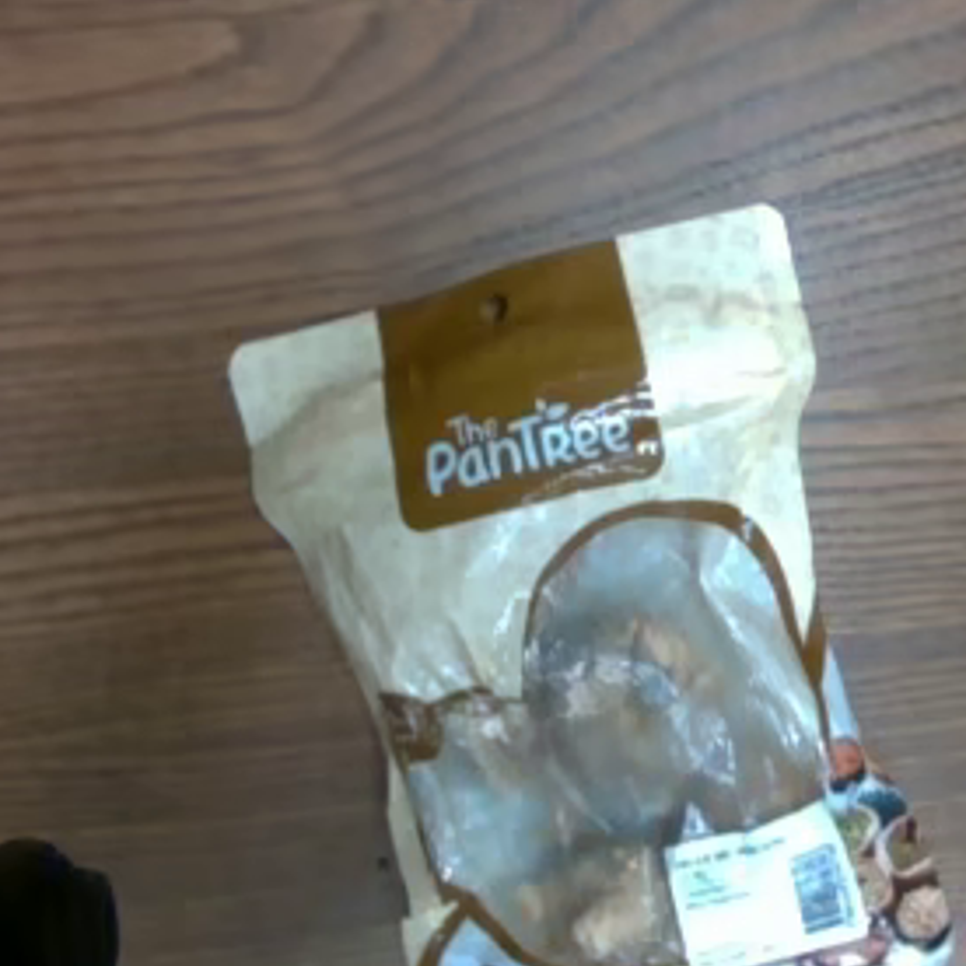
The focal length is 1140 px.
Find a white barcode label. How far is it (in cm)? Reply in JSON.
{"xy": [761, 880], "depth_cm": 30.1}
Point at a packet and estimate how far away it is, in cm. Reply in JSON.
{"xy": [519, 435], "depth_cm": 29.1}
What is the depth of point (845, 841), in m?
0.307
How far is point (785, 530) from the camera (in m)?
0.316
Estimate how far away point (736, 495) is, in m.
0.303
